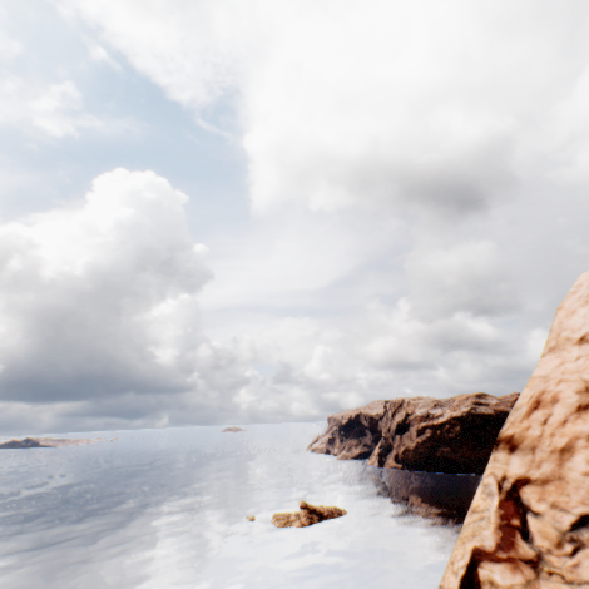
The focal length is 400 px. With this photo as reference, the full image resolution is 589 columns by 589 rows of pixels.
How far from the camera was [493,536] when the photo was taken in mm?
29064

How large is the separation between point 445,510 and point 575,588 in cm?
3154

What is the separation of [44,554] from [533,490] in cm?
5118

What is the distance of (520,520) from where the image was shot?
3148 centimetres

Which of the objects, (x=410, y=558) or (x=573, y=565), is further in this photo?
(x=410, y=558)

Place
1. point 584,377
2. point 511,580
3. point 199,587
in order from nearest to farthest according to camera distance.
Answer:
point 511,580 → point 584,377 → point 199,587

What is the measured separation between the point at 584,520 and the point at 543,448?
570 centimetres

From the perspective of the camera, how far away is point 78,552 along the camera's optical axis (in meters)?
49.4

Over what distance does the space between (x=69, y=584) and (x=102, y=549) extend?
32.4ft

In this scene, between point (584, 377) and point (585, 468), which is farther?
point (584, 377)

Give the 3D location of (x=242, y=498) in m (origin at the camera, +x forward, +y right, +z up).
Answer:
(72.04, -8.11, -34.28)

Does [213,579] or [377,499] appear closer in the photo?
[213,579]

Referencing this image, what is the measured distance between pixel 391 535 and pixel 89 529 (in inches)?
1574

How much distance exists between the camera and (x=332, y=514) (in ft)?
183

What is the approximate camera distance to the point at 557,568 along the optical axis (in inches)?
1085

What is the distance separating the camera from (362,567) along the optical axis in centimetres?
3843

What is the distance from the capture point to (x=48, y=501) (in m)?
79.7

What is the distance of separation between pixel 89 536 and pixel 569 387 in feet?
190

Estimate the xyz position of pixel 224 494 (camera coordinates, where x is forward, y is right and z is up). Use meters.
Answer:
(76.37, -11.70, -35.51)

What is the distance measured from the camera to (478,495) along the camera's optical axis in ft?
113

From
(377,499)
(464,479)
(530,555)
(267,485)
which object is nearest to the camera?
(530,555)

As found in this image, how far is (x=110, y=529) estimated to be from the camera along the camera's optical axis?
2282 inches

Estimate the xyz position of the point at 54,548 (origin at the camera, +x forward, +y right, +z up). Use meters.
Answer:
(51.37, -26.88, -28.78)
